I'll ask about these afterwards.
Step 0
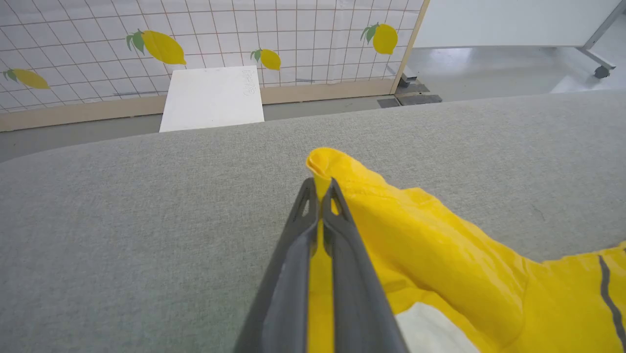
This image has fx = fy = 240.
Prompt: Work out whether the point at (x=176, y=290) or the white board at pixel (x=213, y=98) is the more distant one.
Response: The white board at pixel (x=213, y=98) is more distant.

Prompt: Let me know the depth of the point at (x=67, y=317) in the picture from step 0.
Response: Maybe 0.128 m.

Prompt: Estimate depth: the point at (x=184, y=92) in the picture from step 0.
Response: That's 0.593 m.

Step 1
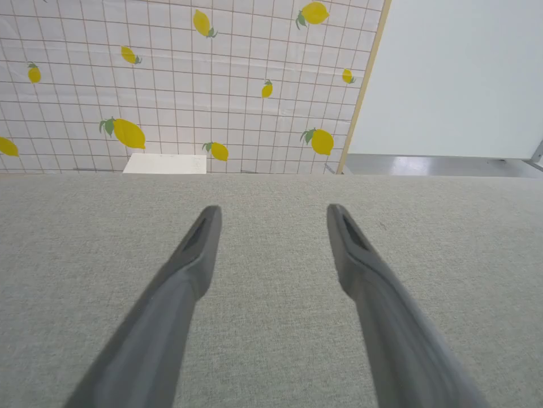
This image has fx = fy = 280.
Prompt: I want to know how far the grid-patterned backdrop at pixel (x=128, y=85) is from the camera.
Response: Depth: 0.710 m.

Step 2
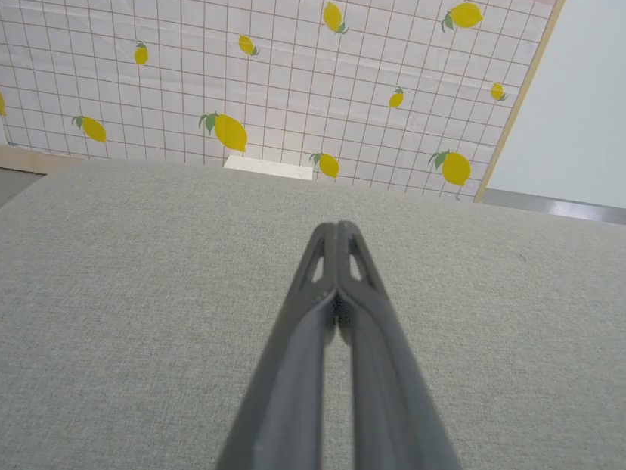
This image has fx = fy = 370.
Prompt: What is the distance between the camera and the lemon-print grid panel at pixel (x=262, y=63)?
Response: 0.828 m or so.

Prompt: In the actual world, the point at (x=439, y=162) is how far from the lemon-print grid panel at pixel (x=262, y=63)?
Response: I get 0.514 m.

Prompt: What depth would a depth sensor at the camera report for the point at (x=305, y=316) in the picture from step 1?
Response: Somewhere near 0.206 m.

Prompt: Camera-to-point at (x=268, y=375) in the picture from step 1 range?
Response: Depth: 0.171 m.

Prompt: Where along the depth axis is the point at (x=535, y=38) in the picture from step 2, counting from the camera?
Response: Its depth is about 0.781 m.

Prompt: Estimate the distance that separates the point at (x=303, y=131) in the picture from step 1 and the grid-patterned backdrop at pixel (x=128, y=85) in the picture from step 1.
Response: Roughly 0.525 m in a straight line.

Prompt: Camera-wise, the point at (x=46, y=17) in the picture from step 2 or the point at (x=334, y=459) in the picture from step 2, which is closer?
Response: The point at (x=334, y=459) in the picture from step 2 is nearer the lens.

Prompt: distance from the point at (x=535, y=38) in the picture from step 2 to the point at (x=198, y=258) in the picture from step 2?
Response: Straight line: 0.891 m.

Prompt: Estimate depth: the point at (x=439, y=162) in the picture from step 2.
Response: The depth is 0.964 m.

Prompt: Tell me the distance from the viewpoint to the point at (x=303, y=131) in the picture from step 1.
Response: Estimated at 0.891 m.

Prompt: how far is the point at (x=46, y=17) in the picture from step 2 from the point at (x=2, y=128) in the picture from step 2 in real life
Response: It comes to 0.345 m.

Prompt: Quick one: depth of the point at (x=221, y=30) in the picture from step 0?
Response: Close to 0.585 m.

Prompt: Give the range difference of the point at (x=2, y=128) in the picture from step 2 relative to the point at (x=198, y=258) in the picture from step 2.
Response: The point at (x=2, y=128) in the picture from step 2 sits 0.641 m further back.

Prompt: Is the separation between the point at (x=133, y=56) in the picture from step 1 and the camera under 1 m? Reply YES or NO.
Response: YES

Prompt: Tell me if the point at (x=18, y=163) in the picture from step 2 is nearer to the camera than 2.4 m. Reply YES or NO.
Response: YES

